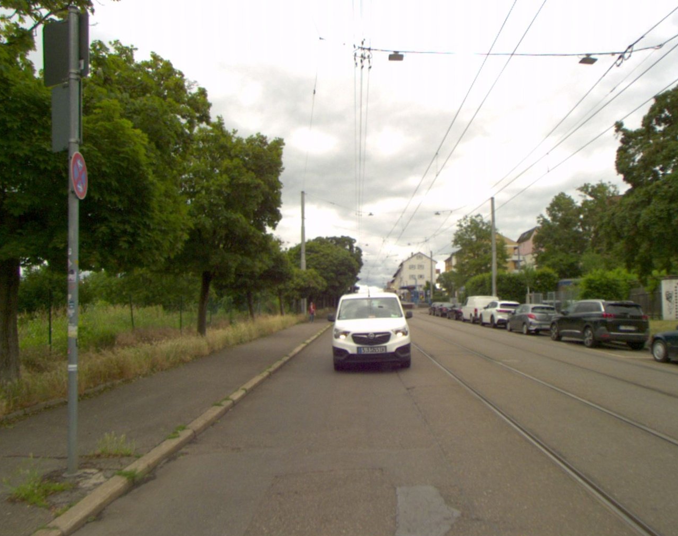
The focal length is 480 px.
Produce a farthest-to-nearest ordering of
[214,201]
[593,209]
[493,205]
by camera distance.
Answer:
[593,209]
[493,205]
[214,201]

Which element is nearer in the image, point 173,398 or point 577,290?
point 173,398

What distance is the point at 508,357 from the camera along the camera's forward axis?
14.8 metres

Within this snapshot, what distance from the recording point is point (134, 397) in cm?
848

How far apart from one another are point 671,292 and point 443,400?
23374 millimetres

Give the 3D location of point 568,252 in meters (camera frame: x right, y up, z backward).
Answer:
(31.10, 1.98, -63.25)

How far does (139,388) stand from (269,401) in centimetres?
259

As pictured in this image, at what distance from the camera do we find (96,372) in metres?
8.48

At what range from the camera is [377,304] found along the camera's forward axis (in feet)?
42.6

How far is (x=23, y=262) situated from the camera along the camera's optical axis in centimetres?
616

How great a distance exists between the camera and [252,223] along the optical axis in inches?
520

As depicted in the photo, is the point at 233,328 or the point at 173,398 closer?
the point at 173,398

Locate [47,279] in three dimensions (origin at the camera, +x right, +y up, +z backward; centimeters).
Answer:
(-513, -23, -884)

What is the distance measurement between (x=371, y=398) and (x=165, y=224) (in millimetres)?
4742

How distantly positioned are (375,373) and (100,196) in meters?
6.79

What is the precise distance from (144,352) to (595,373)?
1057 cm

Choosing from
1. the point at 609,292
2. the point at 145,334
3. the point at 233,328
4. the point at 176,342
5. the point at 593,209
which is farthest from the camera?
the point at 593,209

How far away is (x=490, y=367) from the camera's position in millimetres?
12786

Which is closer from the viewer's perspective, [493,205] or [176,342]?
[176,342]

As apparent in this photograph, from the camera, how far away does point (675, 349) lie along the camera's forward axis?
11.2 m

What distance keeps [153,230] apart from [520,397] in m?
6.89

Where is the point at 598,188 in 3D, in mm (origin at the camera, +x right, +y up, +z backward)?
(40319, 12160, -72737)

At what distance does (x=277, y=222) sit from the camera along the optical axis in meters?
14.8
